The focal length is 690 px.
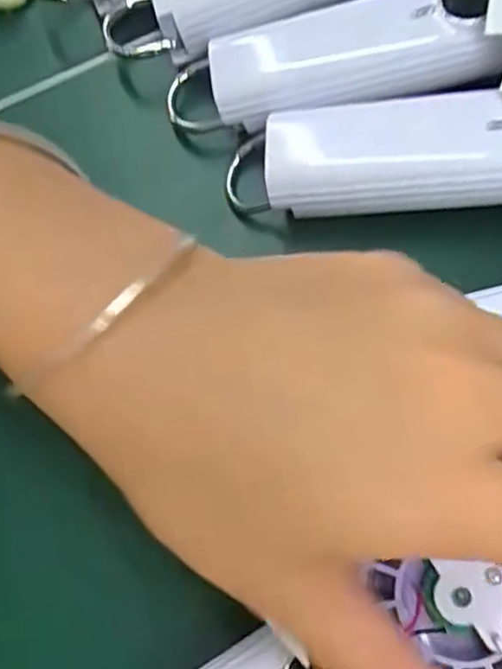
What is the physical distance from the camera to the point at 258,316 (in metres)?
0.158

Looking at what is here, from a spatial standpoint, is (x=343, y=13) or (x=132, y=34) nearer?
(x=343, y=13)

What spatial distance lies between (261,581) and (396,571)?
48 millimetres

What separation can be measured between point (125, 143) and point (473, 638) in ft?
0.811

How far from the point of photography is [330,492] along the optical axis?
13.9 cm

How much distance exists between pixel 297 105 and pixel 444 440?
16.0 cm

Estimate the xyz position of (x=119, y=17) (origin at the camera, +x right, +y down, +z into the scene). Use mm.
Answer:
(-53, -130, 288)

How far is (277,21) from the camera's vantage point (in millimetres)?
268

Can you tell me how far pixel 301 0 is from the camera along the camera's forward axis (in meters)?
0.262

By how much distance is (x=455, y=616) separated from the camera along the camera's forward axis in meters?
0.175

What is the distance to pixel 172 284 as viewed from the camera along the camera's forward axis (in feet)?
0.527

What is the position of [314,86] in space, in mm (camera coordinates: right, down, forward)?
(24, -92, 255)

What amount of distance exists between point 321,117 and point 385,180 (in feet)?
0.118

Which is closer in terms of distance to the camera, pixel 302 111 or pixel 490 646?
pixel 490 646

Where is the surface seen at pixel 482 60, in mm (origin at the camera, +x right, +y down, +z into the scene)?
(81, -96, 238)

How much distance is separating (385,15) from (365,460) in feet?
0.628

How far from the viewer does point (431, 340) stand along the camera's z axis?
14.7 cm

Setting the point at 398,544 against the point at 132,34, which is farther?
the point at 132,34

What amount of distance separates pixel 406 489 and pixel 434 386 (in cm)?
2.2

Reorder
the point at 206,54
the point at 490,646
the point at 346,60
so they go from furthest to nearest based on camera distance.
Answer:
the point at 206,54 > the point at 346,60 > the point at 490,646

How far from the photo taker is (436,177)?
236 mm

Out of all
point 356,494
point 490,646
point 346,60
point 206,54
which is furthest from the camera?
point 206,54

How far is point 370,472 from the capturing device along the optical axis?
138mm
